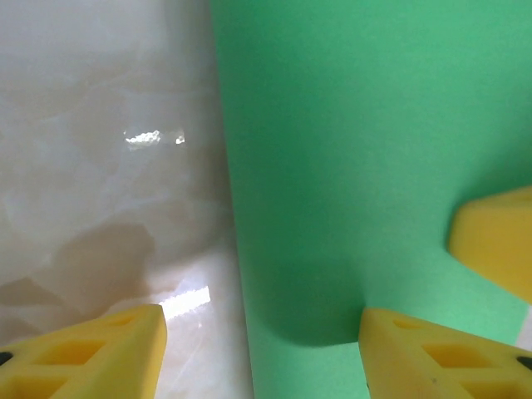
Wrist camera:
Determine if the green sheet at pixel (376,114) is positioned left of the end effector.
no

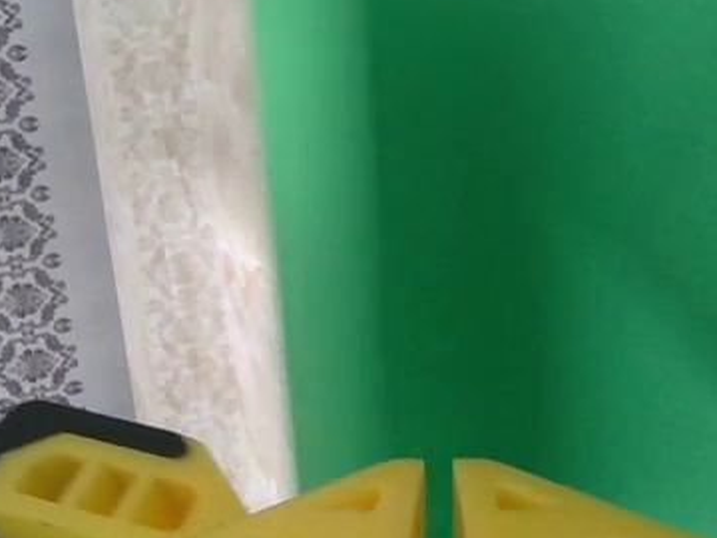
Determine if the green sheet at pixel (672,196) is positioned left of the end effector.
no

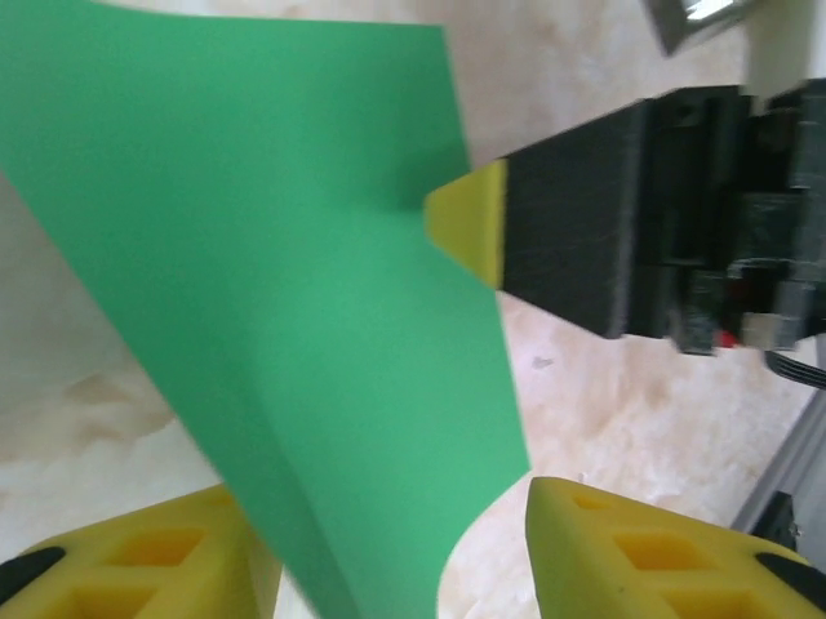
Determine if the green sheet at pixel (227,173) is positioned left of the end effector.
yes

